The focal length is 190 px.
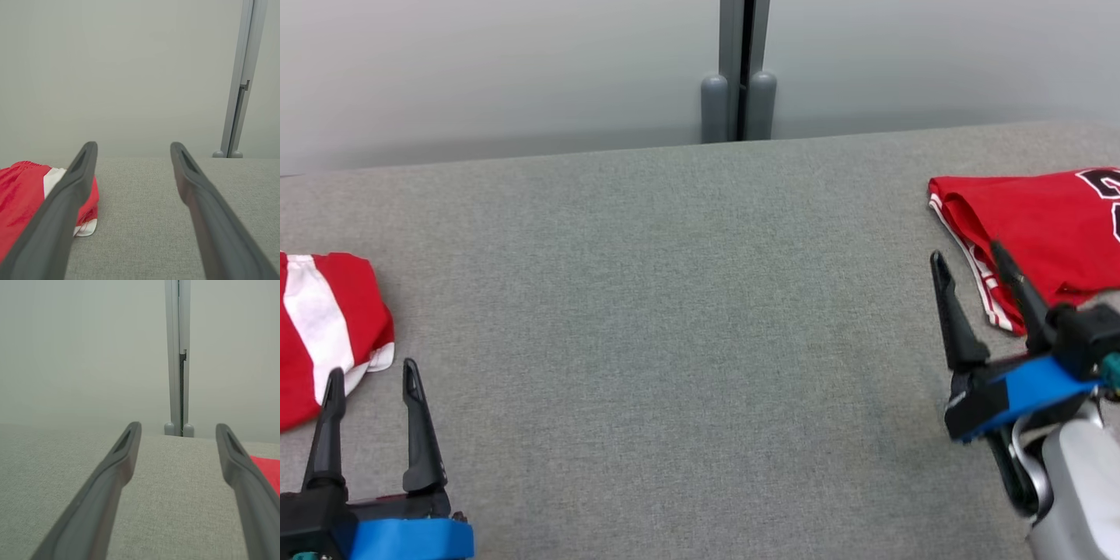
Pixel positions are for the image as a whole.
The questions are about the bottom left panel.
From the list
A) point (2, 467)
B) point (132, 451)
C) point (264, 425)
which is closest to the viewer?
point (132, 451)

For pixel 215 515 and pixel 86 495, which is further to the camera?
pixel 215 515

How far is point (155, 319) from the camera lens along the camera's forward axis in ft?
1.776

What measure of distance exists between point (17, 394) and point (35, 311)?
373 millimetres

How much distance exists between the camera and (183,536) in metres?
0.203

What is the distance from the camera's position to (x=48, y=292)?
62.9cm

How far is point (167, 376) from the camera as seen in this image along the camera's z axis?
0.609m

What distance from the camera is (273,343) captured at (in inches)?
17.57

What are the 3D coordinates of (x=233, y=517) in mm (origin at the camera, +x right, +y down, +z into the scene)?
(110, 118, 210)

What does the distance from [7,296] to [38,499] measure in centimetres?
71.8

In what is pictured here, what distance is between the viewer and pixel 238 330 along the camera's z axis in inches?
18.50

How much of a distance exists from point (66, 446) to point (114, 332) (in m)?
0.382

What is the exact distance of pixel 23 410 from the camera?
0.932 m

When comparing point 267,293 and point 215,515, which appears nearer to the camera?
point 215,515

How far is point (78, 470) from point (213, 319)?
19.14 inches

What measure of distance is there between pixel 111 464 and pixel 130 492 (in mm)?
205

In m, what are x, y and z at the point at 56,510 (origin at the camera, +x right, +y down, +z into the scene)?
(-0.104, 0.115, 0.266)

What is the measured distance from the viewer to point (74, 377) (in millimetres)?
744

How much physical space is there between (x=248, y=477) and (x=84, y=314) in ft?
2.238

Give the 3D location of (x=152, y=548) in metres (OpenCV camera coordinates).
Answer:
(0.013, 0.135, 0.199)

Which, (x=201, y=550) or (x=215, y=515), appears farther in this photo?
(x=215, y=515)

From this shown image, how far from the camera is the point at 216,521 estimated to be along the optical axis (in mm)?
210

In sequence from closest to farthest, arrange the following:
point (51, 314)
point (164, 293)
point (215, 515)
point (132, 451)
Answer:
point (132, 451), point (215, 515), point (164, 293), point (51, 314)
